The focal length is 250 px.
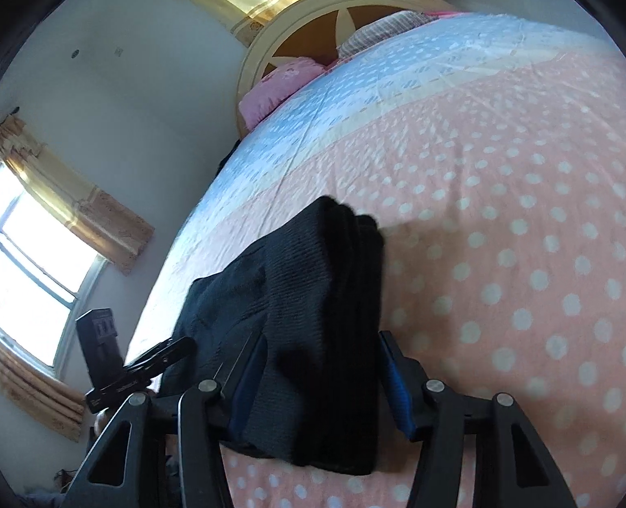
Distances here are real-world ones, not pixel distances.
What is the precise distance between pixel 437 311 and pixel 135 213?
1.927 m

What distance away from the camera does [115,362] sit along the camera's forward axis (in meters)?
0.207

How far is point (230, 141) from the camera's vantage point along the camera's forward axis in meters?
2.004

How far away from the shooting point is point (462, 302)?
9.6 centimetres

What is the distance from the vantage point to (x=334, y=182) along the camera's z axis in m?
0.261

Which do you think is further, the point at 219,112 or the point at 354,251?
the point at 219,112

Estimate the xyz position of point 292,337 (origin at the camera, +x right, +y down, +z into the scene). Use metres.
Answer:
(-0.010, 0.039, 0.114)

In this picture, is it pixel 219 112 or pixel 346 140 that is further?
pixel 219 112

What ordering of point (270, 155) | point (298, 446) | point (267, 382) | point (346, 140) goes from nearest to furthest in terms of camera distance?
1. point (298, 446)
2. point (267, 382)
3. point (346, 140)
4. point (270, 155)

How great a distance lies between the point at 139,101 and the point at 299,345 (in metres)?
2.720

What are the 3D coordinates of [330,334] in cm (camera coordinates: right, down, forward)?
(0.8, 3.5, 10.4)

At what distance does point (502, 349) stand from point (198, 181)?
2.328 m

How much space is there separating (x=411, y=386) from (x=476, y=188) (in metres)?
0.118

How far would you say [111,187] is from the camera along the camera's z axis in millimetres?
1356

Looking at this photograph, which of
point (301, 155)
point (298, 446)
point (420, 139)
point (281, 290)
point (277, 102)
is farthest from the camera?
point (277, 102)

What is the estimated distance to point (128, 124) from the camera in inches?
60.10

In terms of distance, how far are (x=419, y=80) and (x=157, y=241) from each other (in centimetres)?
182.2

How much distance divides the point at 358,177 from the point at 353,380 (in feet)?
0.606

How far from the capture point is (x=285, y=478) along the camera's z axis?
0.351 ft

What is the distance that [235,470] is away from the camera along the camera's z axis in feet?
0.433

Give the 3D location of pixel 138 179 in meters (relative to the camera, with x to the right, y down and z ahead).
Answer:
(-1.361, -0.606, 1.553)

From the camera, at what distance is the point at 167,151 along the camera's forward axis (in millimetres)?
1821

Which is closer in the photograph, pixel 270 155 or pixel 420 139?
pixel 420 139
